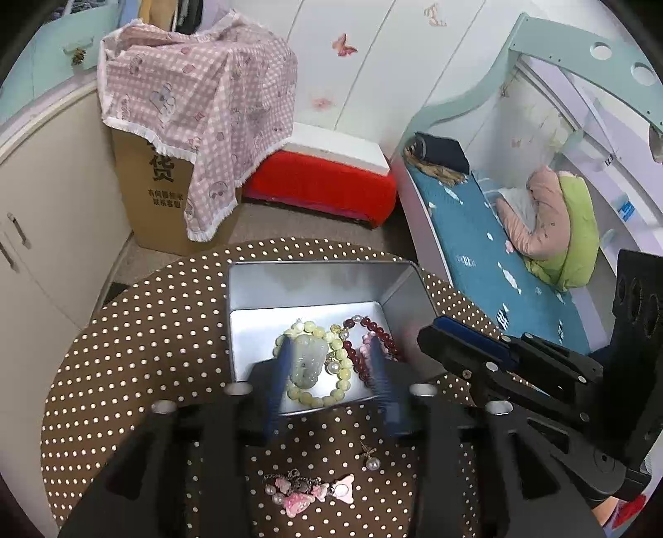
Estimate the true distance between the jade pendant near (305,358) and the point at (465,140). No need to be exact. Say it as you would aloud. one hundred sixty-four centimetres
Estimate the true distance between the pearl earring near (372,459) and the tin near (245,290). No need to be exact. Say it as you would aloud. sixteen centimetres
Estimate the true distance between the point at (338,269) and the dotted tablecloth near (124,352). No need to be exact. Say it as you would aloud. nineteen centimetres
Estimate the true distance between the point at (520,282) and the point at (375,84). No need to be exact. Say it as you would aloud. one hundred twenty-two centimetres
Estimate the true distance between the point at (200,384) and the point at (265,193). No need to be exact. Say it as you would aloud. one hundred eighteen centimetres
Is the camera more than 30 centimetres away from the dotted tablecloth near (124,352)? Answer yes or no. no
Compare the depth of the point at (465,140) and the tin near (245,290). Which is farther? the point at (465,140)
